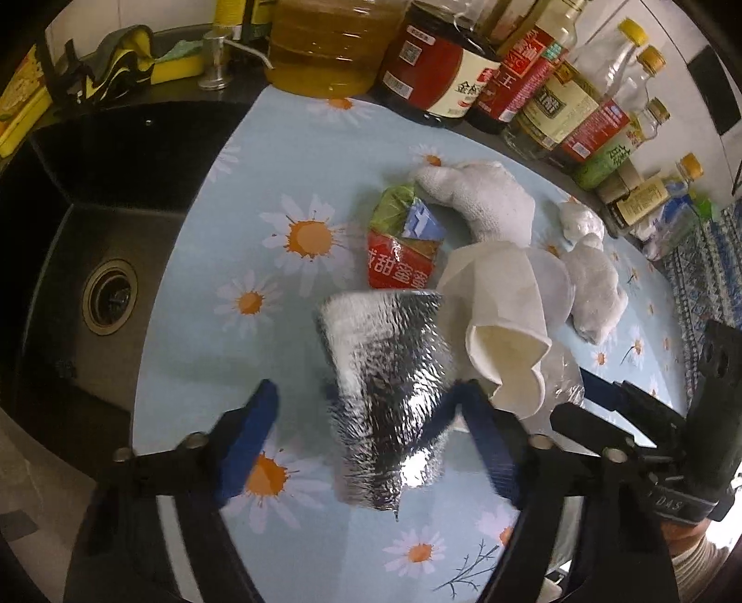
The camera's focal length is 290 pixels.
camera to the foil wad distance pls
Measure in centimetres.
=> ~10.1 cm
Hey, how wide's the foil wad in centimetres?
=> ~4.4 cm
